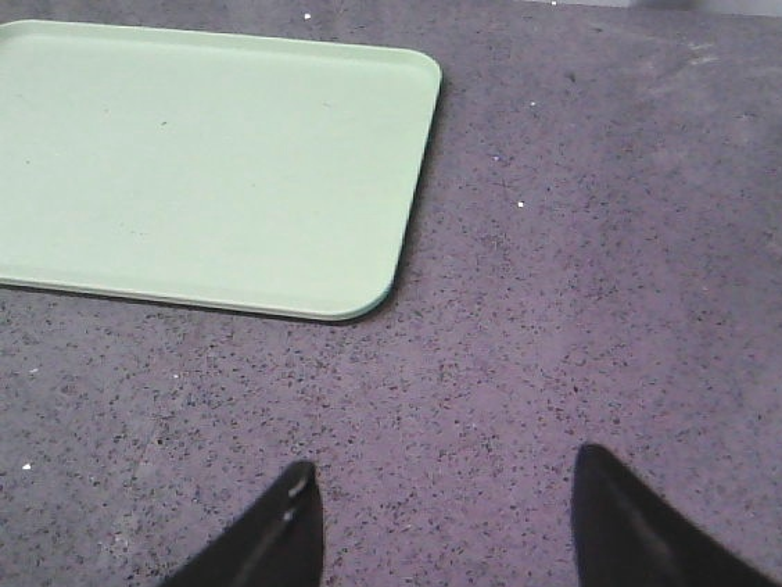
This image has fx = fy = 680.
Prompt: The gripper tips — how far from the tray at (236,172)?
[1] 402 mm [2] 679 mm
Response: [1] 402 mm

